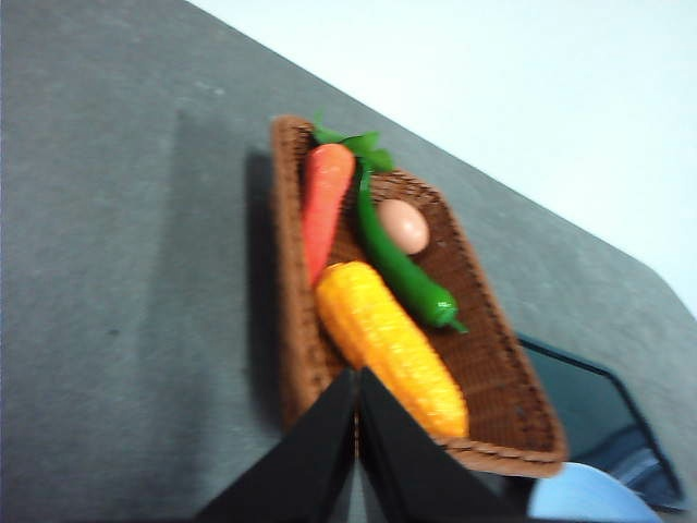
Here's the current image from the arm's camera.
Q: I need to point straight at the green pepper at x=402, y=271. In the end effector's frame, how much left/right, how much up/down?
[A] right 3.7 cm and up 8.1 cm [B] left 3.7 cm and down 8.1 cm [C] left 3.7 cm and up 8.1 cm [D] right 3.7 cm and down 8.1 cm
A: [D]
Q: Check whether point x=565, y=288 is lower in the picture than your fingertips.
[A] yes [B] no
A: [B]
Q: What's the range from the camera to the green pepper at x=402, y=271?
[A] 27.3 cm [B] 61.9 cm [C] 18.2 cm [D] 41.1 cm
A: [D]
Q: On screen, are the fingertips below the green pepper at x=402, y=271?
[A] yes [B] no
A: [A]
